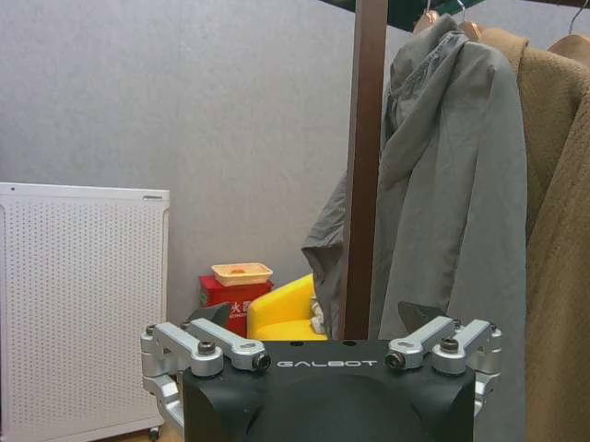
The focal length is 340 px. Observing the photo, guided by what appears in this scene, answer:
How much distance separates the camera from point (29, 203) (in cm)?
110.7

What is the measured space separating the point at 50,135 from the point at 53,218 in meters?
0.504

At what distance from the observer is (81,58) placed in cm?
145.5

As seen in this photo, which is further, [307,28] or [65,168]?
[307,28]

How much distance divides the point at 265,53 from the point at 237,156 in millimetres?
613

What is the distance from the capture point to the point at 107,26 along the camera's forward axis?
1485 mm

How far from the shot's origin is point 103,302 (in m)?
1.260

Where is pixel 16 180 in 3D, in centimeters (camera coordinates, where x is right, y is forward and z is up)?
(-114.2, 138.3, 15.7)

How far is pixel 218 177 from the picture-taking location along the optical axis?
1.848m

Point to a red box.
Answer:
(226, 299)

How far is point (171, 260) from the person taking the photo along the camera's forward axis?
174.1cm

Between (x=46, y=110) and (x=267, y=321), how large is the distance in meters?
1.391

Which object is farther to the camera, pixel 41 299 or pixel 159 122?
pixel 159 122

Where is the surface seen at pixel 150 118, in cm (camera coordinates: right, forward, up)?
(-67.6, 163.3, 49.2)

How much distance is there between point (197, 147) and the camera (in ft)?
5.810

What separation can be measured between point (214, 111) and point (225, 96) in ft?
0.360

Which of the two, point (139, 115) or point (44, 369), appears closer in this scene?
point (44, 369)

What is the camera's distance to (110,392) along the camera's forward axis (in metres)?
1.304
